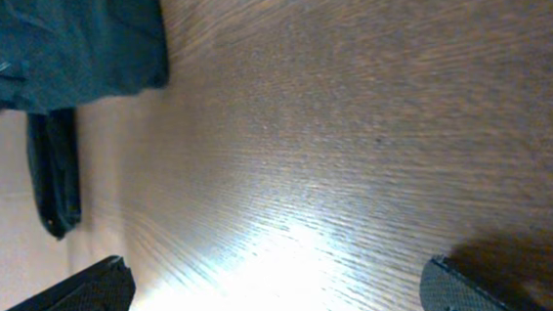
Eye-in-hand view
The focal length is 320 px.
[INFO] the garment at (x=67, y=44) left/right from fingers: 16.7 cm left
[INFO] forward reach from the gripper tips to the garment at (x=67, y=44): 19.1 cm
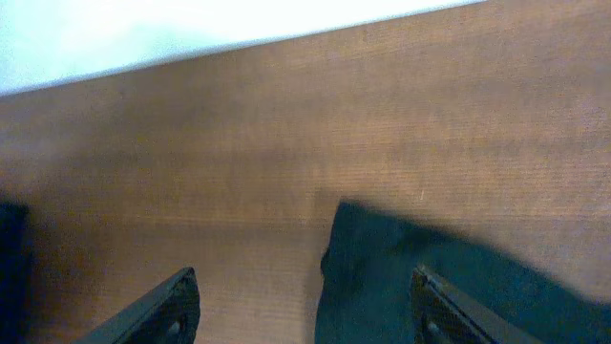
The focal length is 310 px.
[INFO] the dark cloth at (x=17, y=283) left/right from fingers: 22.1 cm left
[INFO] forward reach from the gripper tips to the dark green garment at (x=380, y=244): 6.4 cm
